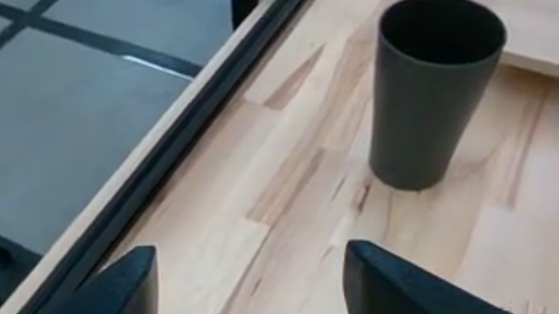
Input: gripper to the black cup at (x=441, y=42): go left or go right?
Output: Easy: right.
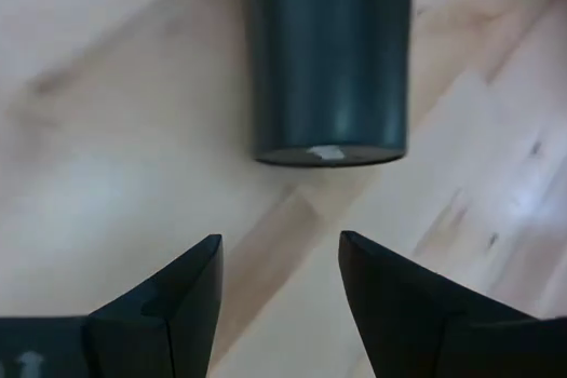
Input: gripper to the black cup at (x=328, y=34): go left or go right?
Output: Easy: right.
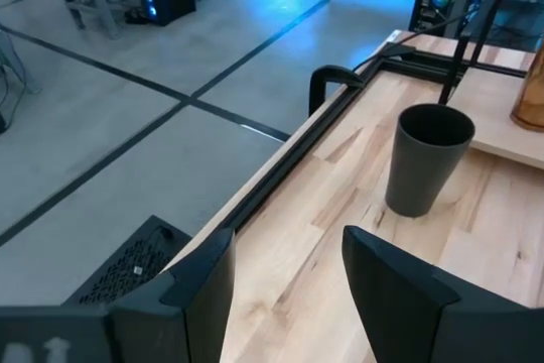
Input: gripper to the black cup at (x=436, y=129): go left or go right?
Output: Easy: right.
